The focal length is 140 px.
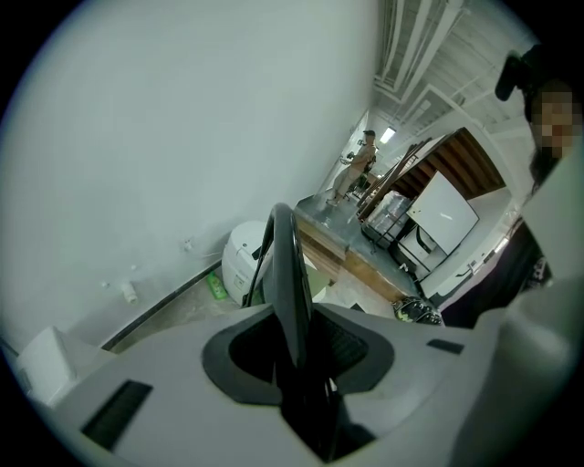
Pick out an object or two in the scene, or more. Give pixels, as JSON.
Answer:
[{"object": "backrest", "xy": [290, 275]}]

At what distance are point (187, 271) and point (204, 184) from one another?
571 mm

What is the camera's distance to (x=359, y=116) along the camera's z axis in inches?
71.51

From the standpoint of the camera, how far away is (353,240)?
2.209 meters

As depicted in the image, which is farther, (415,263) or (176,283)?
(415,263)

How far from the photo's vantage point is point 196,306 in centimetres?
76.3

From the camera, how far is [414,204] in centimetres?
175.4

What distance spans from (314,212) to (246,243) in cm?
175.9

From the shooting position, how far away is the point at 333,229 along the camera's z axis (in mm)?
2132

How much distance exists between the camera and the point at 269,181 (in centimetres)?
98.3

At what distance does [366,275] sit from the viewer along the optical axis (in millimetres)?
1873

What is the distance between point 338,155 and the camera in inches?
91.75

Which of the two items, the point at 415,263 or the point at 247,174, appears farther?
the point at 415,263

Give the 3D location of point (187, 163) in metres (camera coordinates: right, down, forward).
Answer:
(-0.376, -0.256, 0.381)

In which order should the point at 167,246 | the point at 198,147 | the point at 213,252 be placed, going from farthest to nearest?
the point at 213,252
the point at 167,246
the point at 198,147

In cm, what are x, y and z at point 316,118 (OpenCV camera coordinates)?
(17.2, -92.8, 88.1)

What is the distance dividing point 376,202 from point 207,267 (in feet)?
12.351

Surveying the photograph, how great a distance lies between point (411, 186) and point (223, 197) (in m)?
3.658
